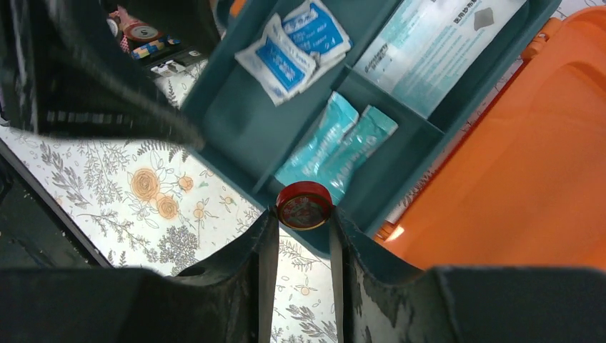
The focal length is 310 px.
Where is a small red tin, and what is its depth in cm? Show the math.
Position in the image: (304, 203)
Edge pixels: (278, 210), (331, 201)
Span in pixels = √((331 - 278)² + (210 - 201)²) = 54 px
True span ≈ 2.4 cm
Distance from the camera = focal length · true span / span in pixels = 310 · 2.4 / 54 = 13.8 cm
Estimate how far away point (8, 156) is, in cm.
42.7
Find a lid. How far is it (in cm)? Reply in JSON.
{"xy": [508, 210], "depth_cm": 21.9}
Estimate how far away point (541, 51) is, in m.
0.193
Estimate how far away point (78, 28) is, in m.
0.098
